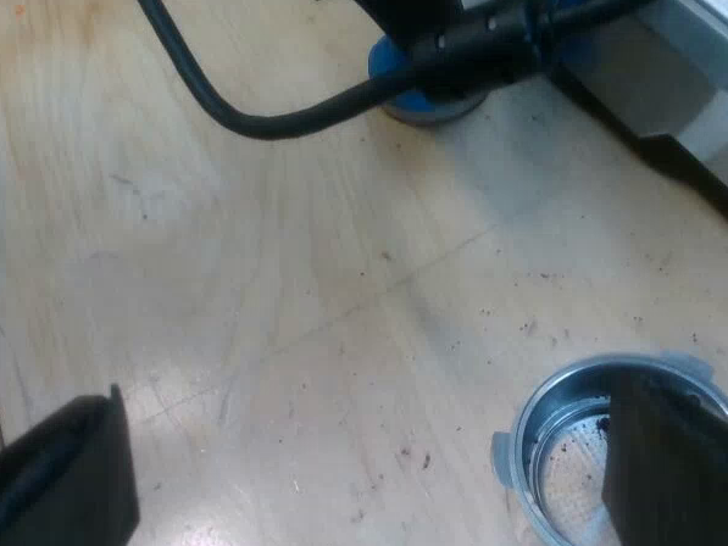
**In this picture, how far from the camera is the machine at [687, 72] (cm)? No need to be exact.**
It's roughly 22 cm from the lens.

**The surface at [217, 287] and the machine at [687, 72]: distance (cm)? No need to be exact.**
It comes to 17 cm.

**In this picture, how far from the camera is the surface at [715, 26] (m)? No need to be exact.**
About 0.22 m from the camera.

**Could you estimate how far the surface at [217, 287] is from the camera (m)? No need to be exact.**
Roughly 0.27 m from the viewpoint.

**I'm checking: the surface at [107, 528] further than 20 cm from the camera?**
No.

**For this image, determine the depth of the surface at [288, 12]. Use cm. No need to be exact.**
I'd estimate 35 cm.

